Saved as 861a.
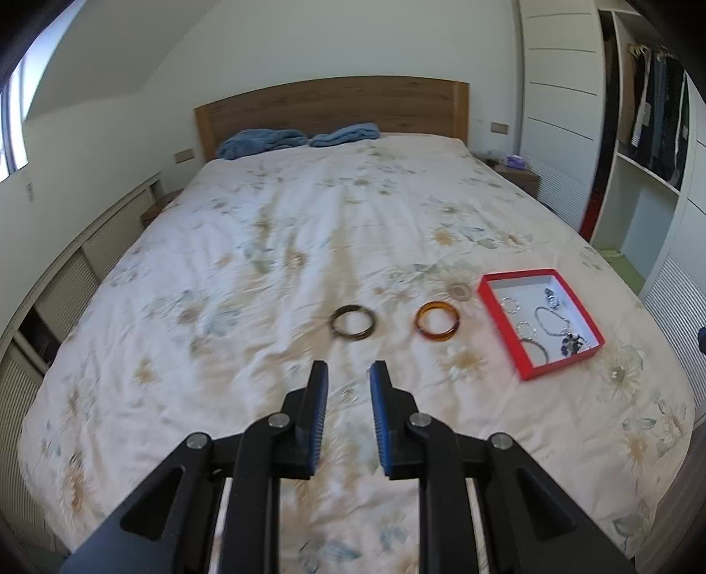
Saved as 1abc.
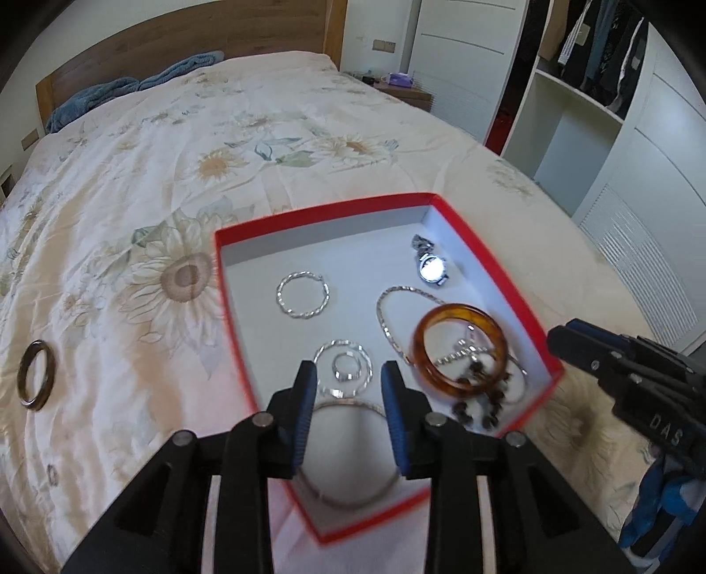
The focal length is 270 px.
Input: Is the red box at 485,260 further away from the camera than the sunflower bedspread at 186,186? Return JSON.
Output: {"answer": false}
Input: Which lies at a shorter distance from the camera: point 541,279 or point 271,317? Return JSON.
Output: {"answer": "point 271,317"}
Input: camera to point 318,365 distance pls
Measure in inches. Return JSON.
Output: {"answer_in": 7}
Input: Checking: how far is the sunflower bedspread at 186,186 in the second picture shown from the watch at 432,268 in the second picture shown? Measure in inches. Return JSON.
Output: {"answer_in": 12}
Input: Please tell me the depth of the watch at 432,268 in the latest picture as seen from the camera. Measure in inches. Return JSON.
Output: {"answer_in": 9}
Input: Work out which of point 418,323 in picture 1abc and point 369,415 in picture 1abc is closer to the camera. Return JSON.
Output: {"answer": "point 369,415 in picture 1abc"}
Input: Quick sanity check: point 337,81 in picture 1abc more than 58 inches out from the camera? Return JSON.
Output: {"answer": false}
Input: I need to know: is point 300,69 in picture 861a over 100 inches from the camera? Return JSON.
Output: {"answer": false}
